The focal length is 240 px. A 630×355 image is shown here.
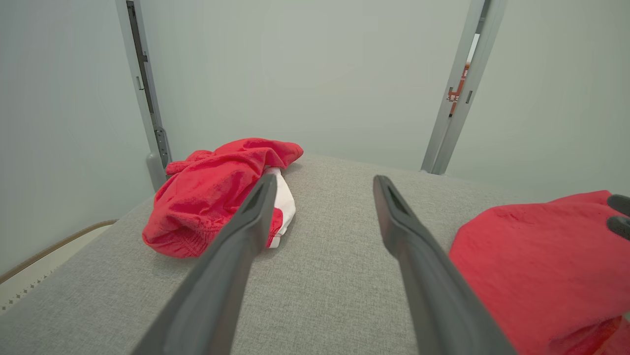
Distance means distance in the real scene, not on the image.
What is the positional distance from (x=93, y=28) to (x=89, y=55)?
0.058 metres

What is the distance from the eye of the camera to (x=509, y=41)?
57.3cm

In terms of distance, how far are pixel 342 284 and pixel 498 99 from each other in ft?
2.251

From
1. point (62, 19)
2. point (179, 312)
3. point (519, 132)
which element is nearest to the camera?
point (179, 312)

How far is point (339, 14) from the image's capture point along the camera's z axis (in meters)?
0.630

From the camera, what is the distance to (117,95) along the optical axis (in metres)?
0.572

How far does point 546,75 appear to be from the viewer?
0.583 metres

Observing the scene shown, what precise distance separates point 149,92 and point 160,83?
65 mm

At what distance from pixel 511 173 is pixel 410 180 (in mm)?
505

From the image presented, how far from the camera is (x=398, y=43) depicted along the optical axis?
2.066 ft

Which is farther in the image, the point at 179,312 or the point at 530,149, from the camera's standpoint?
the point at 530,149

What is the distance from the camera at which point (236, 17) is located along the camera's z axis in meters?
0.687

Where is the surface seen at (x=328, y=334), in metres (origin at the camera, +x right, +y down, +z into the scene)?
(0.012, 0.138, 0.199)

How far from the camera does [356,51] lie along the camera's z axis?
2.163ft

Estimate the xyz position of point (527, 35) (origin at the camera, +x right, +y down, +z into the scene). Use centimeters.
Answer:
(52.0, -32.9, 55.9)

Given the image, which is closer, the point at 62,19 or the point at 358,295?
the point at 358,295

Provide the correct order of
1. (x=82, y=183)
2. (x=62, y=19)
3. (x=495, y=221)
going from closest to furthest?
(x=495, y=221) < (x=62, y=19) < (x=82, y=183)

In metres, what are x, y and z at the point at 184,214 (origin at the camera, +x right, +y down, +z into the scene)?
(-0.116, 0.039, 0.213)

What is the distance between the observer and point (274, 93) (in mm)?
763

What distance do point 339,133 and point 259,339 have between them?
64.9 centimetres

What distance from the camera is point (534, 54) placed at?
57.1cm

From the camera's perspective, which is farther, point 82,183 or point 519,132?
point 519,132

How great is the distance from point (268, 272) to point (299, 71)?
62.0 cm
